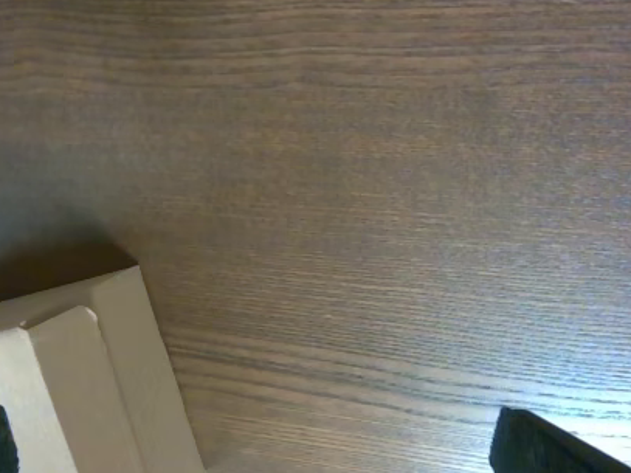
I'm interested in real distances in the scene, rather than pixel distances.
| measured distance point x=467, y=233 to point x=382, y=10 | 0.11 m |
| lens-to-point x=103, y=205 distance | 0.28 m |
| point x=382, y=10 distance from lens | 0.24 m |
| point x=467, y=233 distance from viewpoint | 0.26 m |
